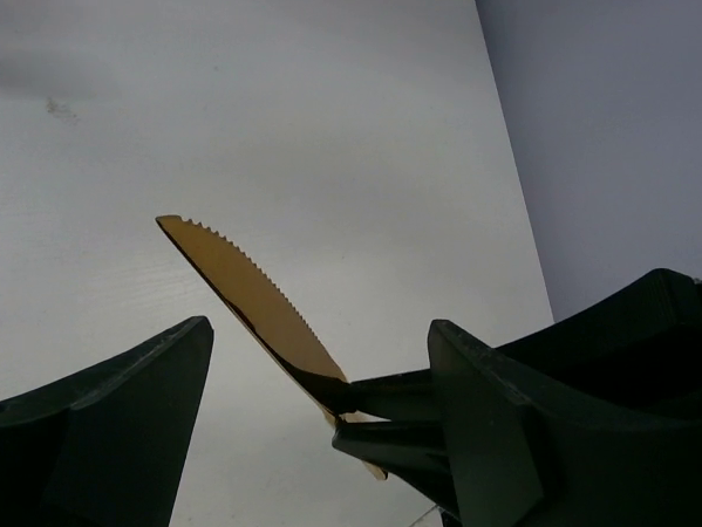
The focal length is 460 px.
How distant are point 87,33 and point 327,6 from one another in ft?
0.88

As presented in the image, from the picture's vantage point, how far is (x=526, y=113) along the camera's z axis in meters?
0.75

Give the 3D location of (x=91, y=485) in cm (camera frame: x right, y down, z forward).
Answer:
(-4.5, 3.9, 7.6)

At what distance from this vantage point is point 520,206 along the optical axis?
71.1 centimetres

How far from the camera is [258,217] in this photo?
1.348ft

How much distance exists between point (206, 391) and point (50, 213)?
0.17 m

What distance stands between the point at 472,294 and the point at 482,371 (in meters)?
0.51

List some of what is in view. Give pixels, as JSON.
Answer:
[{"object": "knife blade", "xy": [242, 286]}]

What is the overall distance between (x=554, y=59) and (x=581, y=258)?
12.06 inches

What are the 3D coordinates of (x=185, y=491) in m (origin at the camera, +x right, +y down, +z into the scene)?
(-0.123, 0.170, 0.332)

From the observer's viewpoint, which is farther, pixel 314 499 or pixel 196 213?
pixel 314 499

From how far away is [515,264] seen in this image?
67.4cm

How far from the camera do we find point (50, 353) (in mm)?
292

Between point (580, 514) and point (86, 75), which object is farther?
point (86, 75)

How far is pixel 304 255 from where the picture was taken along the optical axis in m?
0.44

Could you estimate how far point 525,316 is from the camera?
669 millimetres

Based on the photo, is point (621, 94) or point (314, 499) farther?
point (621, 94)

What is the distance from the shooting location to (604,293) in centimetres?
71.0
